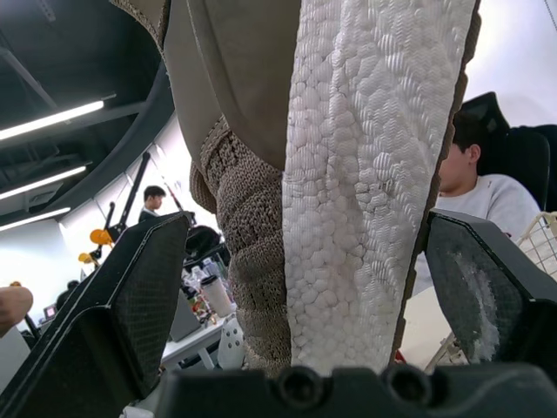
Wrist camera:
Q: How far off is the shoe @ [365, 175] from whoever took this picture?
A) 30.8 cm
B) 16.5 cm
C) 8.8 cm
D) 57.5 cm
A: C
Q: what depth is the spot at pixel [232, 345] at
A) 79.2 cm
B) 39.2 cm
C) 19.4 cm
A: B
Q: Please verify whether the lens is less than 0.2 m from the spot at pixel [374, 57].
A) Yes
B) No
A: A
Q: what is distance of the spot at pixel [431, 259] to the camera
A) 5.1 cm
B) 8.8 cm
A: B
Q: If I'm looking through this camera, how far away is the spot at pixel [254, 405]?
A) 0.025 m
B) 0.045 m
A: B
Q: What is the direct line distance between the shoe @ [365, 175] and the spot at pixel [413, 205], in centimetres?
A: 1.5 cm
